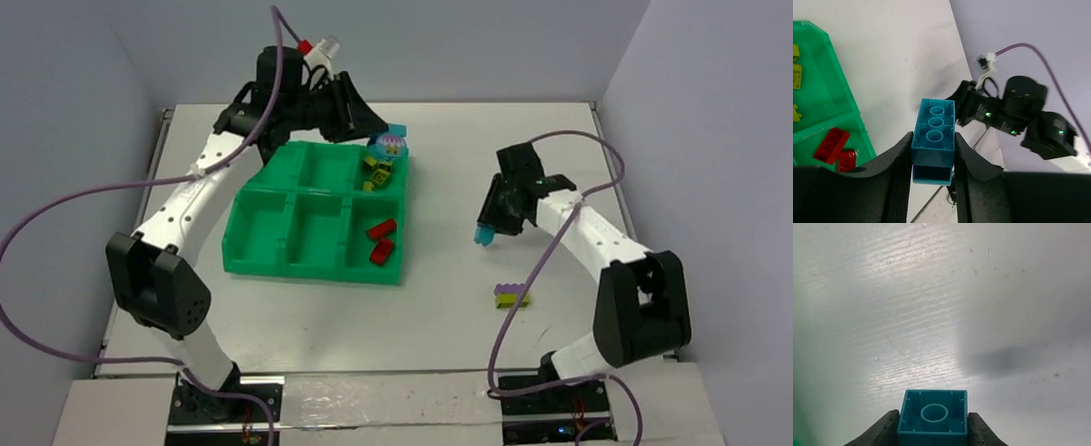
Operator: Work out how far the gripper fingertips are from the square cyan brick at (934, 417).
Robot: ~0.5 cm
